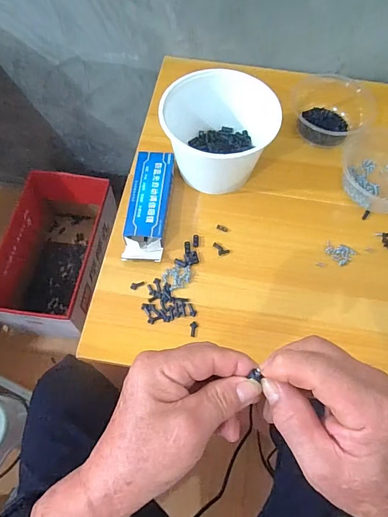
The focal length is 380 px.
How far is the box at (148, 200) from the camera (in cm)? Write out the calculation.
Edge pixels: (154, 152), (140, 260)
True size ≈ 16.3 cm
Size in pixels = √((154 - 140)² + (260 - 152)²) = 109 px
Depth = focal length · true size / size in pixels = 380 · 16.3 / 109 = 56.8 cm
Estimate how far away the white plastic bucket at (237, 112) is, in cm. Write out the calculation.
Edge pixels: (219, 68), (219, 194)
True size ≈ 18.9 cm
Size in pixels = 194 - 68 = 126 px
Depth = focal length · true size / size in pixels = 380 · 18.9 / 126 = 57.0 cm
